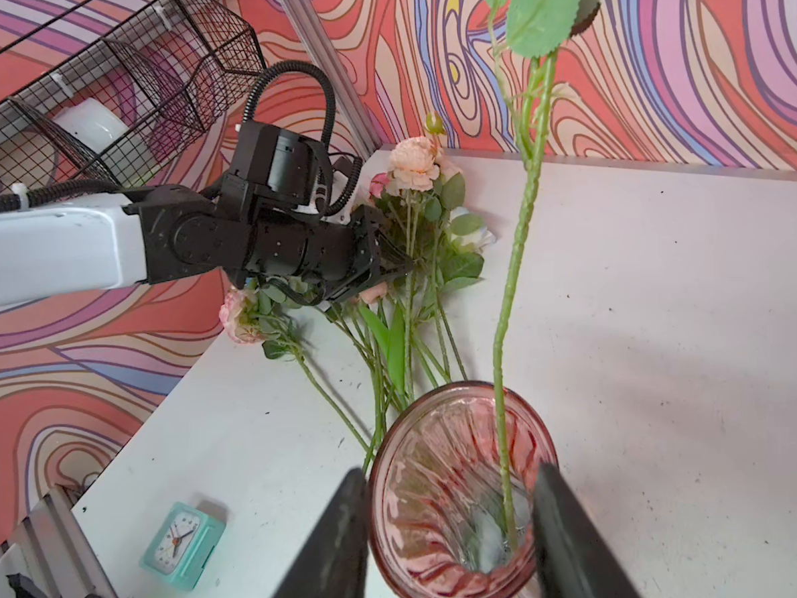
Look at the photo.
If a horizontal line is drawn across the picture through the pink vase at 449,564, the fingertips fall above it.
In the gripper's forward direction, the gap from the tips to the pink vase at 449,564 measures 6.7 centimetres.
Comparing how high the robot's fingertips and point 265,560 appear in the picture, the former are higher.
